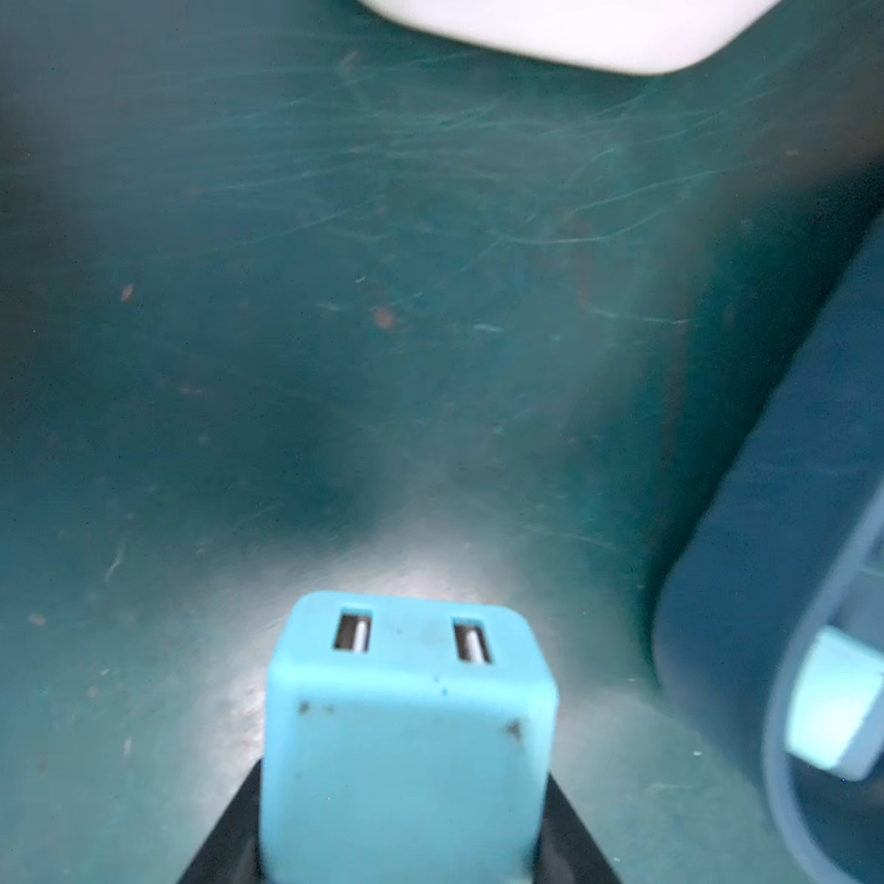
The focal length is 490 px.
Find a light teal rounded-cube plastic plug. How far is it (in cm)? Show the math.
Position in the image: (409, 738)
Endpoints: (265, 736), (551, 751)
Span in the image = √((551 − 265)² + (751 − 736)²) = 286 px
True span ≈ 4.3 cm
Depth = focal length × true span / span in the image = 490 × 4.3 / 286 = 7.4 cm
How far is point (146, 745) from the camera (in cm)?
16.6
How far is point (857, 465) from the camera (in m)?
0.12
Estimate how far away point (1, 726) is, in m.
0.16
